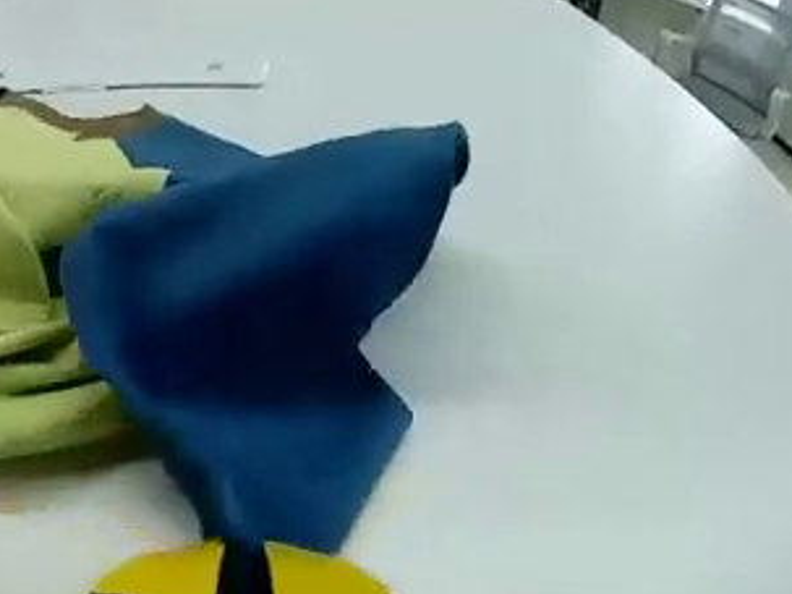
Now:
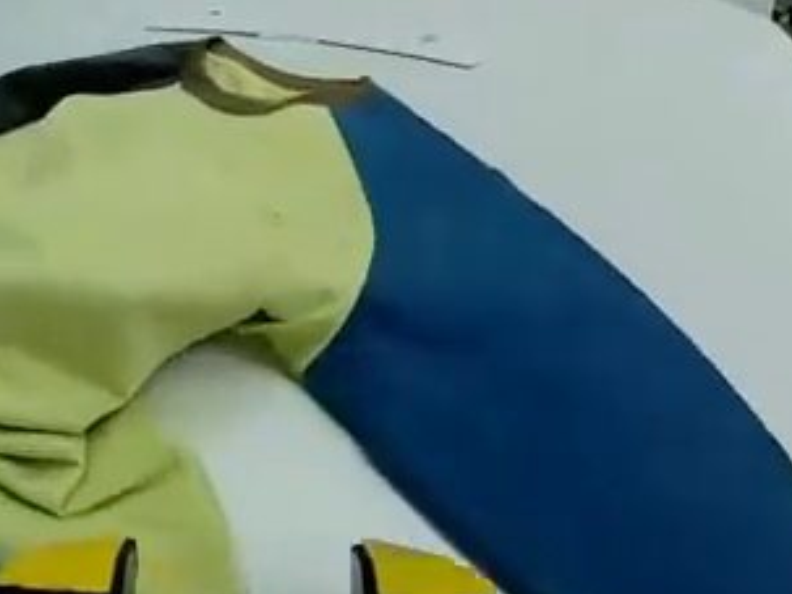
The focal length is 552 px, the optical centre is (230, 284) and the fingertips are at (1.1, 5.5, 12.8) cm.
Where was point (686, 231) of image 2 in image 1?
[505, 190]
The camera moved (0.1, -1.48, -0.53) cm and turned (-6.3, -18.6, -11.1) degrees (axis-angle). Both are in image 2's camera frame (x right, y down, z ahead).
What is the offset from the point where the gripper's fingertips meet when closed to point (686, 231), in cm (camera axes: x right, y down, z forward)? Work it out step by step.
Same point in image 1: (505, 190)
Lens distortion: too large to triangulate
Depth by eye ~ 20.5 cm
Right of the camera ~ 22.7 cm
Down from the camera ~ -2.6 cm
Offset = (right, down, depth) - fingertips = (22.7, -2.6, 20.5) - (1.1, 5.5, 12.8) = (21.6, -8.1, 7.7) cm
Between the fingers? no
